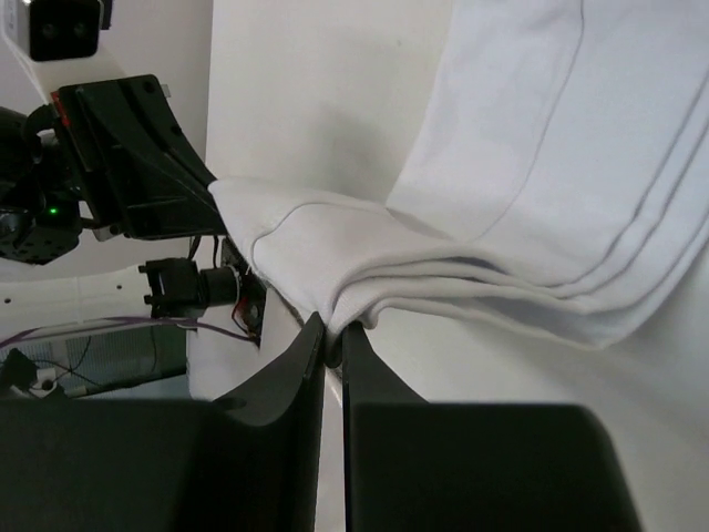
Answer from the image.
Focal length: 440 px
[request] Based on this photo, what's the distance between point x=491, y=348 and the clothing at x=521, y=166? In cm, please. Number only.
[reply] 12.3
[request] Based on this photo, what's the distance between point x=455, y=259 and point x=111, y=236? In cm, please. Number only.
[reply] 24.2
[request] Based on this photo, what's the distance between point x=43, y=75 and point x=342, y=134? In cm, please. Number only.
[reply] 24.4
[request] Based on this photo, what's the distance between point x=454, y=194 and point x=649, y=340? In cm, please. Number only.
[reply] 14.1
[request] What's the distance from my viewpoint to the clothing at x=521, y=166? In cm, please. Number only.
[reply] 25.4
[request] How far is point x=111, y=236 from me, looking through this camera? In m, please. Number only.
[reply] 0.293
